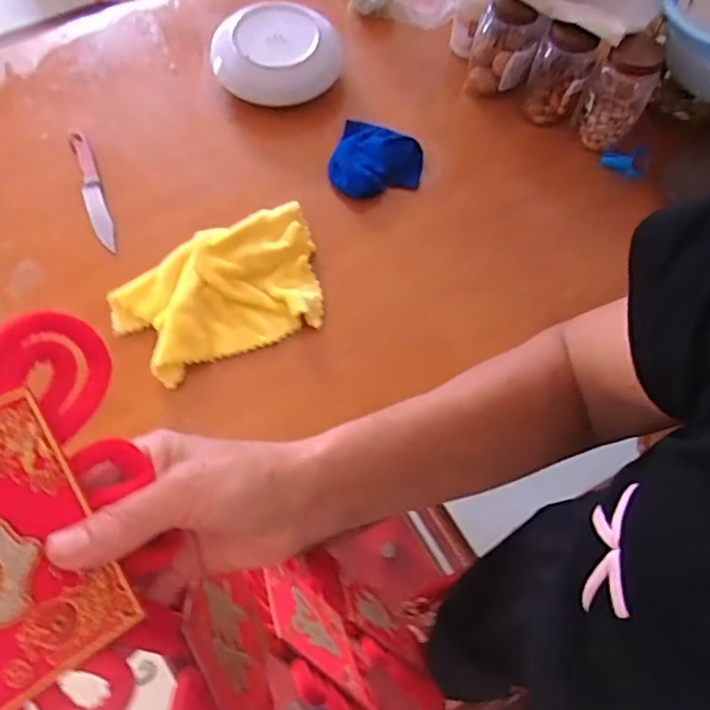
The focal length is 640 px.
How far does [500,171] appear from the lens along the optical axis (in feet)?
2.889

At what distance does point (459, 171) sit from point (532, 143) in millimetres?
117

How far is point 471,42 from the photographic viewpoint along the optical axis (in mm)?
917

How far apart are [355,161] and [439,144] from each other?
130mm

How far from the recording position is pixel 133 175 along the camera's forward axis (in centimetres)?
84.9

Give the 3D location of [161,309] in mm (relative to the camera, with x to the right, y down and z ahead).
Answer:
(-226, -53, 749)

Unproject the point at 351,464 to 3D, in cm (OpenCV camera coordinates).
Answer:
(-0.2, 5.6, 32.9)

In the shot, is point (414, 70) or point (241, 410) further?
point (414, 70)

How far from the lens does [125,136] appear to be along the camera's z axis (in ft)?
2.885

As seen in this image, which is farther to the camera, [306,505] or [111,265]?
[111,265]

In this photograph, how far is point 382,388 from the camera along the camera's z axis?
77.7 centimetres

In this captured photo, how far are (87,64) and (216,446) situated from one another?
82.9cm

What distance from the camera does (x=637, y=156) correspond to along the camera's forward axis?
2.748 ft

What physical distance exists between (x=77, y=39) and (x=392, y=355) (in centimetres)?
66.7

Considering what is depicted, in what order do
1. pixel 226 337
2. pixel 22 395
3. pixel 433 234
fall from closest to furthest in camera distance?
pixel 22 395 → pixel 226 337 → pixel 433 234

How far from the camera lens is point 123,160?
0.860 meters

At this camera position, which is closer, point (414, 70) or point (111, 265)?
point (111, 265)

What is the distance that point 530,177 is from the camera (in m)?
0.876

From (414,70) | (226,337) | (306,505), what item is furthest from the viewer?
(414,70)

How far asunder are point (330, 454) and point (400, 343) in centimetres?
47.0

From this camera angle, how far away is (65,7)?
191.5 centimetres

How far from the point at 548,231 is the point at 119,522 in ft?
2.287

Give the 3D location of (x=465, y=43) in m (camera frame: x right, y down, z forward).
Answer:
(0.159, -0.451, 0.928)
